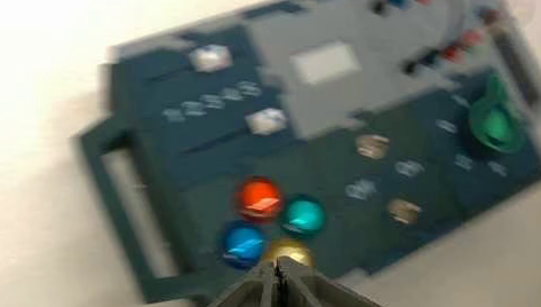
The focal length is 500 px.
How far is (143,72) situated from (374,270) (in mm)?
214

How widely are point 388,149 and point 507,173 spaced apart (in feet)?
0.36

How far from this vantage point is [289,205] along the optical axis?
1.130ft

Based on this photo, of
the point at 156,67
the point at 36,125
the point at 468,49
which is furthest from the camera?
the point at 468,49

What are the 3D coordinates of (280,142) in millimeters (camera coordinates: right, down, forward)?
(7, -7, 359)

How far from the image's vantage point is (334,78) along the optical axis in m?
0.39

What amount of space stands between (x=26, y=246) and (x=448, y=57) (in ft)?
1.22

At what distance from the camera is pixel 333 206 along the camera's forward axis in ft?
1.17

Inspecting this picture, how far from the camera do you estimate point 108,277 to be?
375 mm

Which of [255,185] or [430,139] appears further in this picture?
[430,139]

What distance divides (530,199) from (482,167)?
15.7 centimetres

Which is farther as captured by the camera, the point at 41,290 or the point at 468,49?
the point at 468,49

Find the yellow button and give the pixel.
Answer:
(288, 252)

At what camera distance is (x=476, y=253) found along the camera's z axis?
19.18 inches

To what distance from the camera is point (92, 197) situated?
389mm

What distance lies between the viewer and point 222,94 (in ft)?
1.17

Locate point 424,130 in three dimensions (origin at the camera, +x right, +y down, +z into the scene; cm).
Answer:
(12.2, -1.8, 40.3)

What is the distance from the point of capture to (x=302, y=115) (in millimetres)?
372
